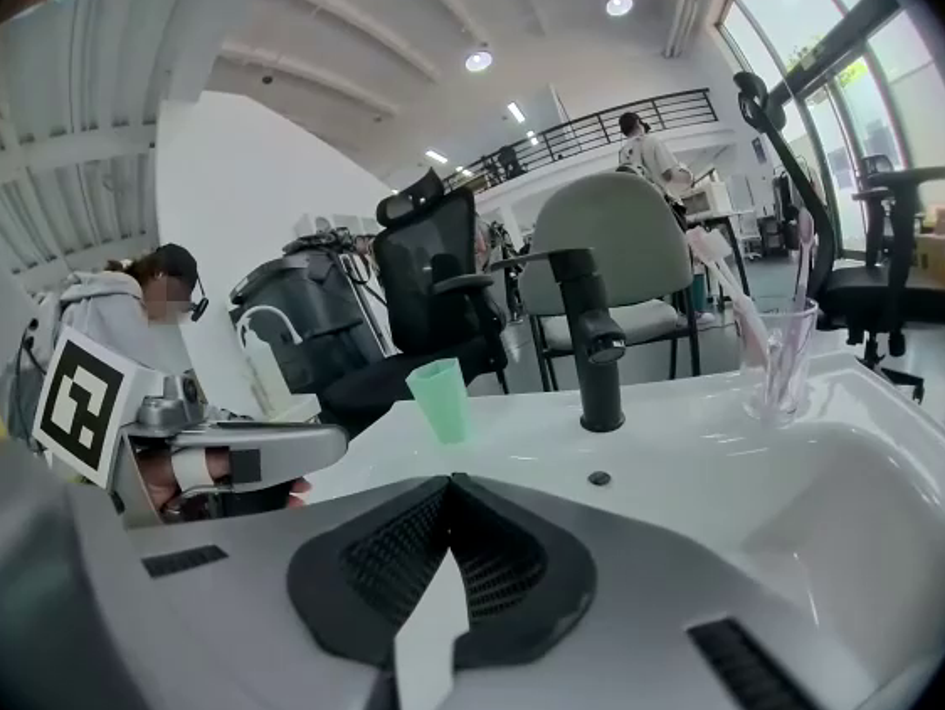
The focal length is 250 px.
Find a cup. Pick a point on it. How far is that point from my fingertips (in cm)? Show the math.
Where the fingertips would meet: at (436, 467), depth ≈ 10.7 cm
Cup: at (438, 386), depth ≈ 28.6 cm
Forward = object depth − fingertip depth = 28.6 − 10.7 = 17.9 cm
Right of the fingertips ≈ -0.9 cm
Down from the fingertips ≈ -1.0 cm
Straight-line distance = √(forward² + right² + down²) = √(17.9² + (-0.9)² + (-1.0)²) = 18.0 cm
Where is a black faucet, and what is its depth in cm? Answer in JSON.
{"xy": [597, 340], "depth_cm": 14.1}
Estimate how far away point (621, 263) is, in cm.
46.9
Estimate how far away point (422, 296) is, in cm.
101.5
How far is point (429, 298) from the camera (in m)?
1.002
